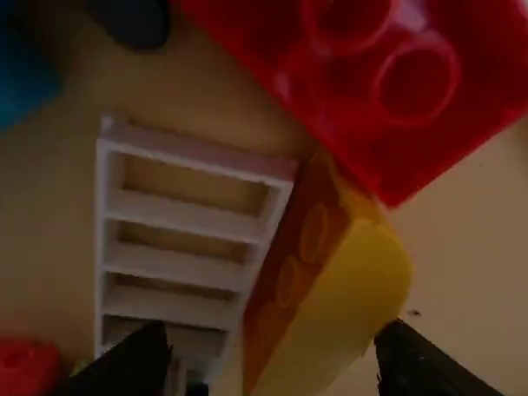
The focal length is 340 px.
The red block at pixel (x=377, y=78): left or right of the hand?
Confirmed: right.
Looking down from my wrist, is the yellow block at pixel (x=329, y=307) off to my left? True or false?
false
